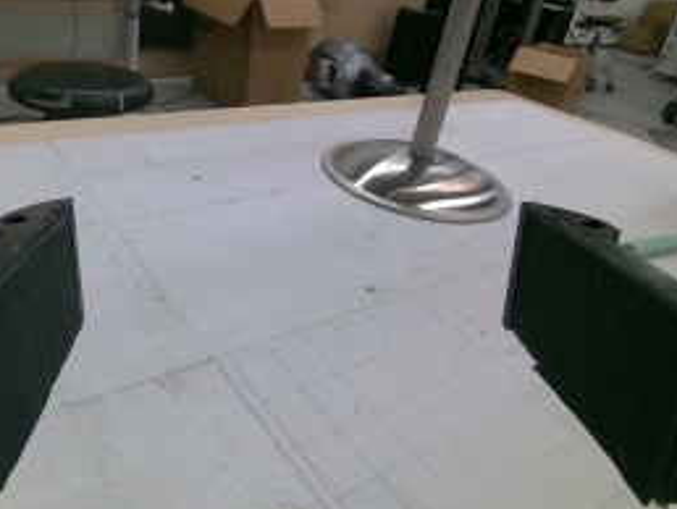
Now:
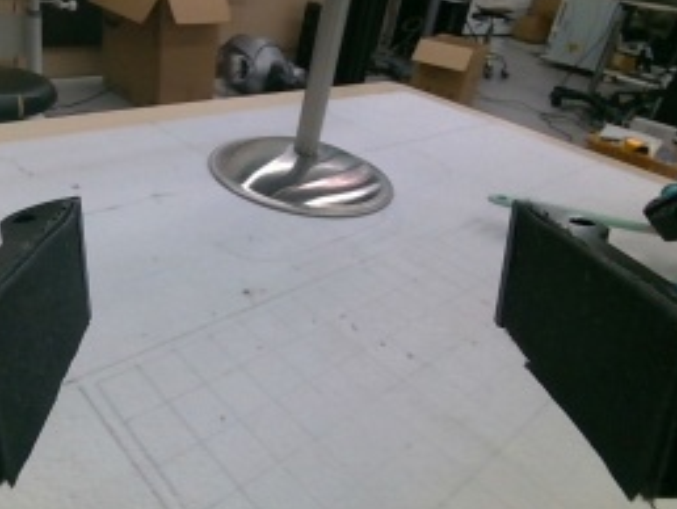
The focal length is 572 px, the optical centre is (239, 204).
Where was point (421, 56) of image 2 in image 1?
[518, 66]
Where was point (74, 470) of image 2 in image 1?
[221, 442]
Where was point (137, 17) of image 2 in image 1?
[230, 19]
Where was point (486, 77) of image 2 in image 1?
[589, 90]
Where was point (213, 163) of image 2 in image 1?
[327, 163]
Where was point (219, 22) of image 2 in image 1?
[309, 26]
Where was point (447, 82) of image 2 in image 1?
[546, 94]
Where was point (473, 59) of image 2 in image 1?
[577, 70]
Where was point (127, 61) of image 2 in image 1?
[216, 63]
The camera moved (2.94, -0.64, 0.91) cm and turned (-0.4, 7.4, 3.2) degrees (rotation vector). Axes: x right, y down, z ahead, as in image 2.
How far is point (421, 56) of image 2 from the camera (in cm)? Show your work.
Same point in image 1: (518, 66)
Lens distortion: small
Corrected for the turn = (518, 66) rotated by (0.4, -7.4, -3.2) degrees = (424, 56)
Parallax in x = 424 - 421 = 3 px, too small to triangulate
Depth by eye ≈ 297.7 cm
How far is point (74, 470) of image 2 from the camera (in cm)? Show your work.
Same point in image 1: (221, 442)
Lens distortion: small
Corrected for the turn = (221, 442) rotated by (0.4, -7.4, -3.2) degrees = (160, 443)
Parallax in x = 160 - 74 = 86 px
Pixels from centre = 160 - 239 = -79 px
Depth = (focal length · move right - pixels from centre · move ahead) / parallax = (572 · 2.94 - (-79) · 0.91) / 86 = (1681.68 - (-71.89)) / 86 = 1753.57 / 86 = 20.4 cm
